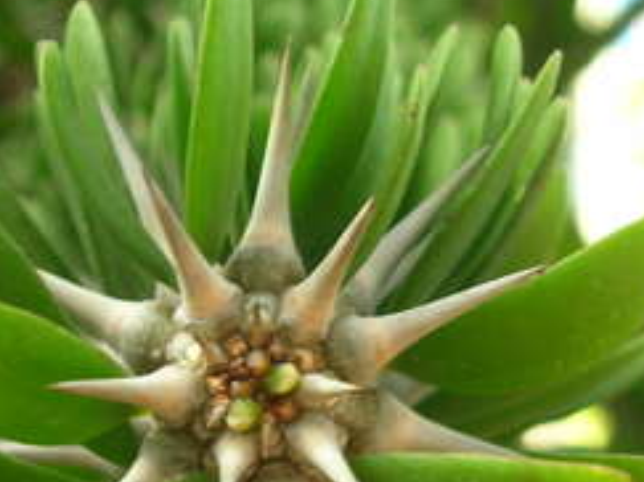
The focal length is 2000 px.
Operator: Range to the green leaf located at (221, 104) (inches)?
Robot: 6.0 in
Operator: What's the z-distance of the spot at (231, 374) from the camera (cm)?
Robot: 14.7 cm
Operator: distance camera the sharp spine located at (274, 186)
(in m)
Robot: 0.149 m
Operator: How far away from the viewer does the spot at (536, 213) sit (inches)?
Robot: 6.8 in
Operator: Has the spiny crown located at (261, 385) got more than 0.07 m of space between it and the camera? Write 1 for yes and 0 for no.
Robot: 1
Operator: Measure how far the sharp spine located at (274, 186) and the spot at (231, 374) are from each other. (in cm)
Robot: 1.4 cm
